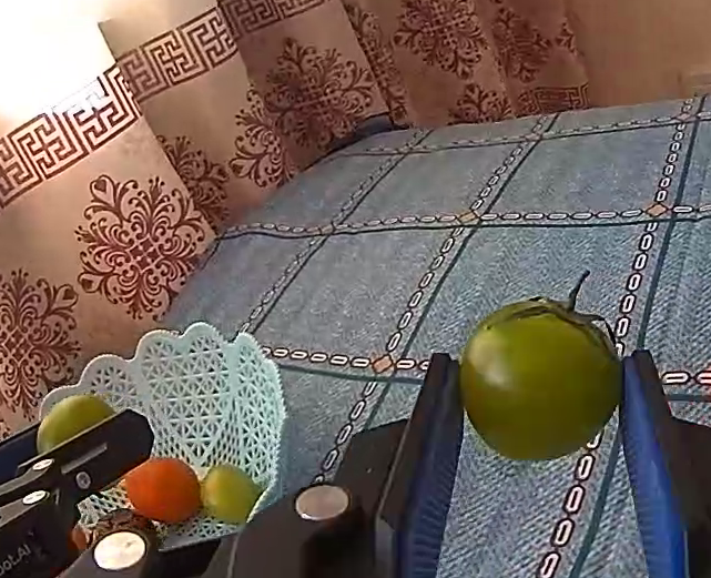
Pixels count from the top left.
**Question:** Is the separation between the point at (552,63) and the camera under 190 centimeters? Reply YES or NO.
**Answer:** YES.

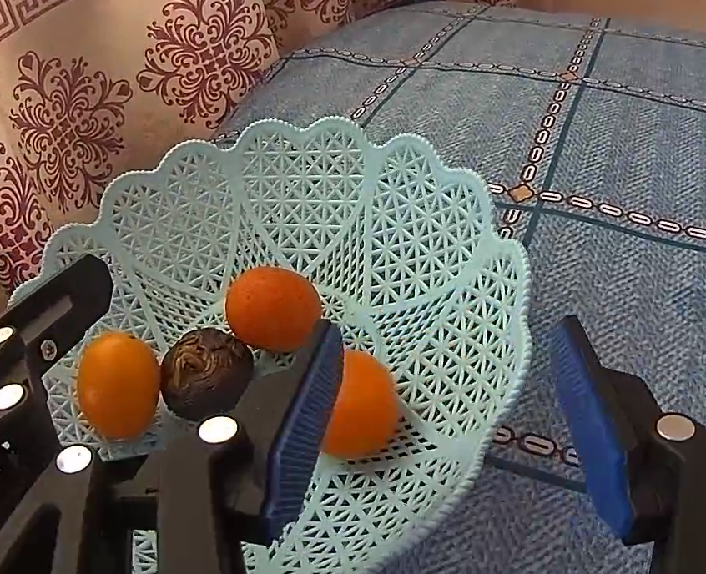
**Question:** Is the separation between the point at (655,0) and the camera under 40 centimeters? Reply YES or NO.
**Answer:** NO.

